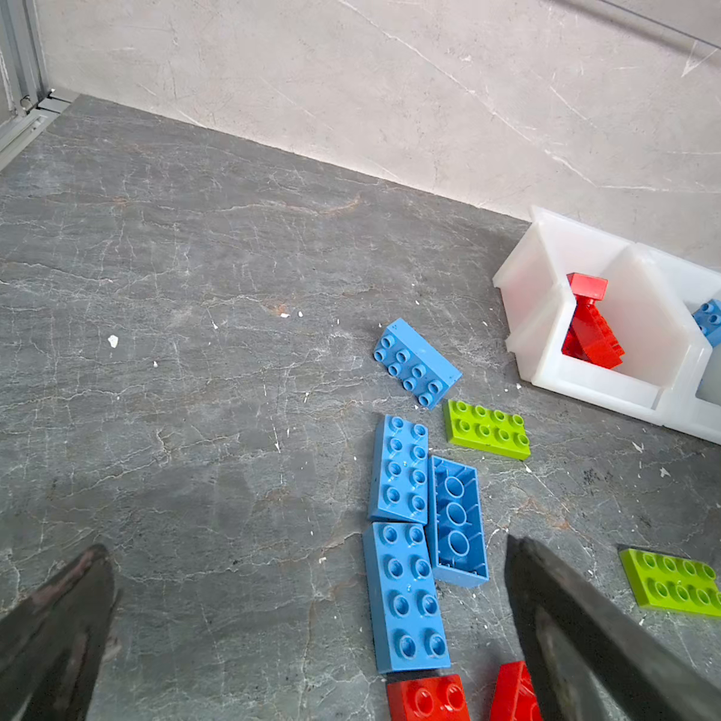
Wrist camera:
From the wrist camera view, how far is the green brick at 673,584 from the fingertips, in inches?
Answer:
I estimate 12.3 in.
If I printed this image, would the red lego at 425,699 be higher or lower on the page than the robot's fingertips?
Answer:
In the image, the red lego at 425,699 appears lower than the robot's fingertips.
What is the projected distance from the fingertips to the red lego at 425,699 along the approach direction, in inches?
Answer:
Looks like 1.4 in.
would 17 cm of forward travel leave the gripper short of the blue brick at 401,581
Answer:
nope
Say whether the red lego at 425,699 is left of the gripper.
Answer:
nope
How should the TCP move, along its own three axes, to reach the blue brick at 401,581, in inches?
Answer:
The gripper should go 1.9 in to the right, 4.6 in down and 3.0 in forward.
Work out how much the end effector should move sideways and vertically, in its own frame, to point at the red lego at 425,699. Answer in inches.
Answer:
In the end effector's frame, pointing the fingers straight at the red lego at 425,699 calls for a shift of 2.1 in to the right and 5.4 in down.
